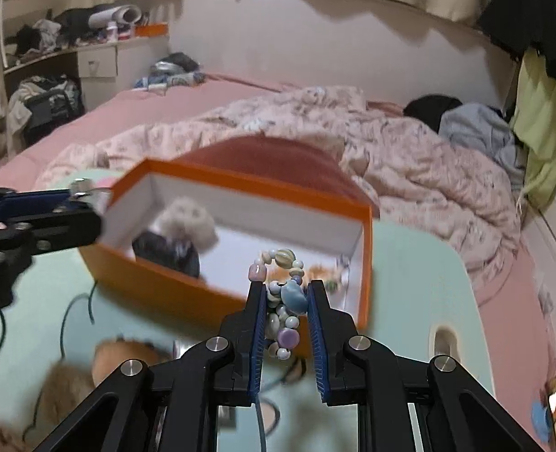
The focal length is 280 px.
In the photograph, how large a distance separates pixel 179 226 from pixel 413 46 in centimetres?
127.8

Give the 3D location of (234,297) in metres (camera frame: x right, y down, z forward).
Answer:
(-0.026, 0.043, 0.162)

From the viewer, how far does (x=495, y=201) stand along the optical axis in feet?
2.186

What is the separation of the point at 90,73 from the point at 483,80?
2.014m

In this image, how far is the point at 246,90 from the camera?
1.245m

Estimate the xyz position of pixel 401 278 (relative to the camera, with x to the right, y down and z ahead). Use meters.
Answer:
(0.128, 0.055, 0.271)

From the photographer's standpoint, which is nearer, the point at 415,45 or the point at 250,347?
the point at 250,347

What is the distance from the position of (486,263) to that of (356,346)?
0.684 m

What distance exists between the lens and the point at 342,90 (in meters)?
1.057

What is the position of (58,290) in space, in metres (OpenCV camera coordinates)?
(-0.220, 0.066, 0.213)

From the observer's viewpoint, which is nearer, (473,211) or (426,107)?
(473,211)

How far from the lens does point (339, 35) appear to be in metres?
1.060

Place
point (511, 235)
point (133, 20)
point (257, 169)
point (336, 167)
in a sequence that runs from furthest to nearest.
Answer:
point (133, 20) > point (511, 235) > point (336, 167) > point (257, 169)

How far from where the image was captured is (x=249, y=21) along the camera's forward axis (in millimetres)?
1139

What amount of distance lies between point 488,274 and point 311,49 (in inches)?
47.06

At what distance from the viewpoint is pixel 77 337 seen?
0.601 feet

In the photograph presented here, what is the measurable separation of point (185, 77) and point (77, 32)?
3.382 ft

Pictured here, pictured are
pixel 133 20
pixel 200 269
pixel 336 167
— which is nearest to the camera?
pixel 200 269

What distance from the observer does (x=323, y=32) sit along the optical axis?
1073 mm

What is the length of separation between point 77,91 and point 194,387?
1.912 meters

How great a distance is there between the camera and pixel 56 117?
1189 mm

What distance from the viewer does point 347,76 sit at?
117.0 cm

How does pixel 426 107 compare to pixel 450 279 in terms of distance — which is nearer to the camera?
pixel 450 279
